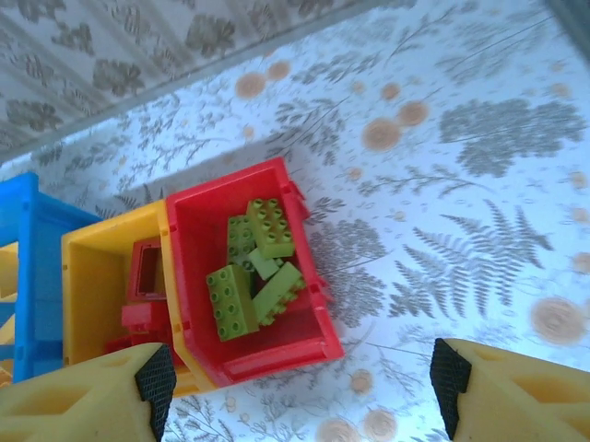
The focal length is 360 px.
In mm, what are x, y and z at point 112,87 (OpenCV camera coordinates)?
(-259, -186, 498)

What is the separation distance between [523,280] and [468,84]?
21.1 centimetres

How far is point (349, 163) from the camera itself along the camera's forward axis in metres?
0.39

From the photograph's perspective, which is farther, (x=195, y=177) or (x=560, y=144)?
(x=195, y=177)

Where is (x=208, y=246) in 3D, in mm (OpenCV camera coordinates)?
(-93, 27, 375)

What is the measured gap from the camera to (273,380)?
346 mm

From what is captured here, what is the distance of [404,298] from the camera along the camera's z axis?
339 mm

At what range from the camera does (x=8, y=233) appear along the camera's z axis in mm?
412

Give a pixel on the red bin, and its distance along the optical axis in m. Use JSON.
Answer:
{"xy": [277, 358], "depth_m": 0.313}

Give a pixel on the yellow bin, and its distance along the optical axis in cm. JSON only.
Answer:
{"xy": [92, 276], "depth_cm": 37.1}

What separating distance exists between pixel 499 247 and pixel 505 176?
0.234 feet

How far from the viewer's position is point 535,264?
31.9cm

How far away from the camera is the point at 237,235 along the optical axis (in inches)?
15.10

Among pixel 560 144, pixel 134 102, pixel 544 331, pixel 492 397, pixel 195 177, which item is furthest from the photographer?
pixel 134 102

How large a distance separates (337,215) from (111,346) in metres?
0.26

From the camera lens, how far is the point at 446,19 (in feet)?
1.35

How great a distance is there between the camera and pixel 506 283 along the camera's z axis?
32.1cm

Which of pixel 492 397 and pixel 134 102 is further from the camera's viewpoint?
pixel 134 102

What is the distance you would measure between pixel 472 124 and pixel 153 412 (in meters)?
0.39
